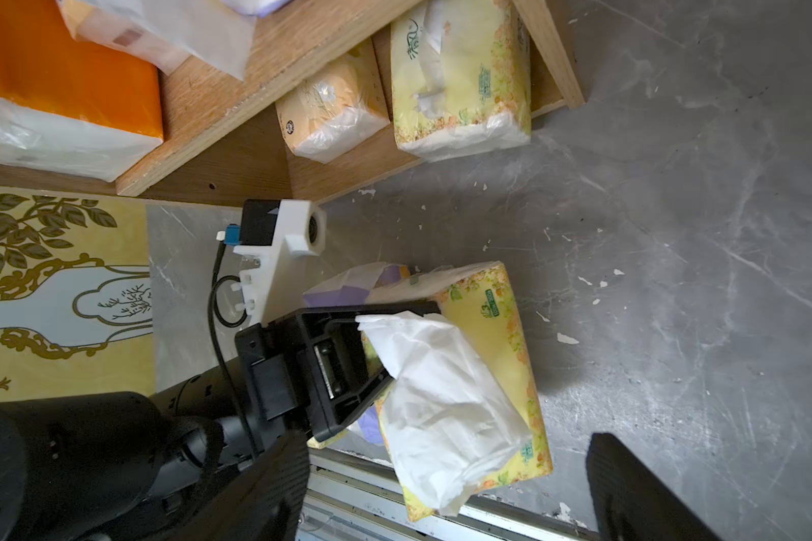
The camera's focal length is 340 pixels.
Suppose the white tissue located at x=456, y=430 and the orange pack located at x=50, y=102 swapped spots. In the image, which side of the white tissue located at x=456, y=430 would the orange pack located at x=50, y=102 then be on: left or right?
right
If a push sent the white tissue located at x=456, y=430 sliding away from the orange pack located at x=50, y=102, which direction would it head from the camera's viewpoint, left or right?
right
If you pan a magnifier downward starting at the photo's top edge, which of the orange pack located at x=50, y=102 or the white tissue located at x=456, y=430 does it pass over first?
the orange pack
